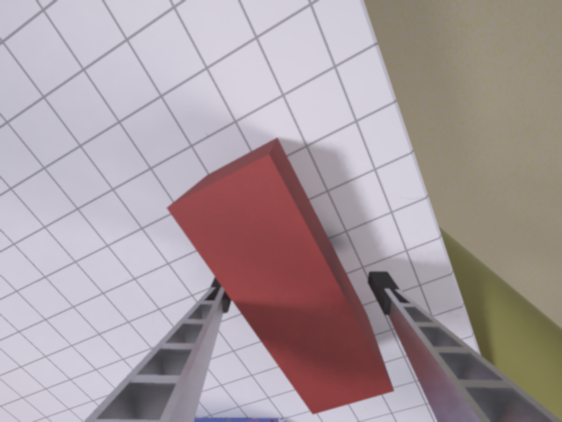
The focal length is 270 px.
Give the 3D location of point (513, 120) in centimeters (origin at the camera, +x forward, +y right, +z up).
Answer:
(97.6, 84.1, 32.6)

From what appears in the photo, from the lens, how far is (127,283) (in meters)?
0.17

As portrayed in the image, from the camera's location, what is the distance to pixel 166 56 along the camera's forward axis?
121 mm

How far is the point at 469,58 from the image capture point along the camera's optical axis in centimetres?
91.1

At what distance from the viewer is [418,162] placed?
1044 mm

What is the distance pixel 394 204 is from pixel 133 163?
0.454 ft

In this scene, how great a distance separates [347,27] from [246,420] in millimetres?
263

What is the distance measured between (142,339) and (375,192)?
0.591 feet

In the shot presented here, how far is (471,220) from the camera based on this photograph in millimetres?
1121

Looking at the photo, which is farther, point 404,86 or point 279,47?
point 404,86

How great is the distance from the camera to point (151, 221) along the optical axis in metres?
0.15

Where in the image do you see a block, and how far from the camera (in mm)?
[284, 277], 104 mm

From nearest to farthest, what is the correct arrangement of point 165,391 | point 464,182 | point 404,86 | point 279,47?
1. point 165,391
2. point 279,47
3. point 404,86
4. point 464,182

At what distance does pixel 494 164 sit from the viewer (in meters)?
1.03

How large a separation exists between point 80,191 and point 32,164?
0.03 metres

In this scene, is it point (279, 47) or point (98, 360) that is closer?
point (279, 47)

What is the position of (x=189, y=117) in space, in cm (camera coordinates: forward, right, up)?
(13.0, -4.4, 4.5)

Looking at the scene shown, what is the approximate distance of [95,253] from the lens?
0.16m
